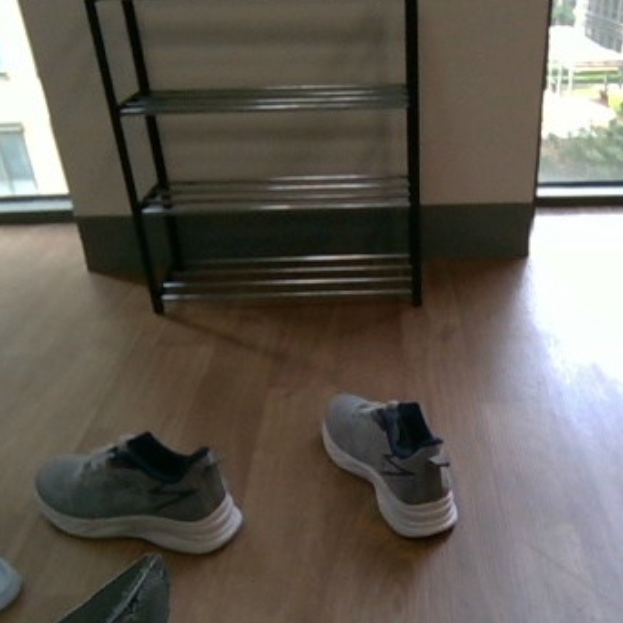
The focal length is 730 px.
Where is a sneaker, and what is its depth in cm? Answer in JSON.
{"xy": [389, 458], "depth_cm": 79.6}
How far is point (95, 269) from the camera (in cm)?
152.2
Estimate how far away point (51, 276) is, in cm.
150.6
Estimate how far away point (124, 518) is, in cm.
78.4
